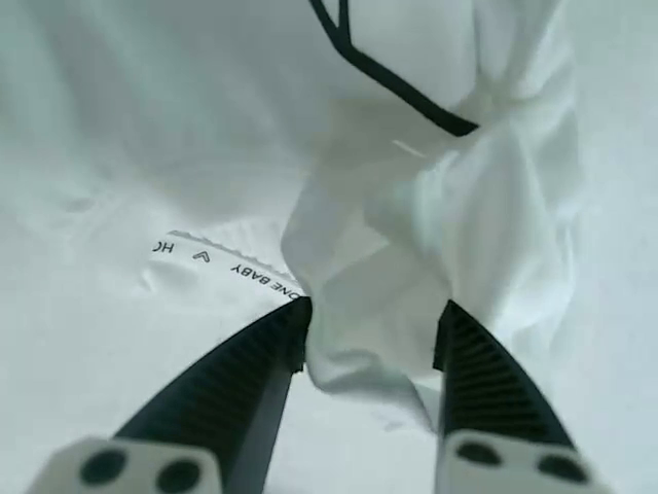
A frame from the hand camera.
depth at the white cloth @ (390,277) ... 0.147 metres
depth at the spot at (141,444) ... 0.077 metres
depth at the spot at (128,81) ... 0.129 metres
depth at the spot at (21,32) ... 0.122 metres
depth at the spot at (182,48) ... 0.126 metres
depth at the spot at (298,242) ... 0.147 metres
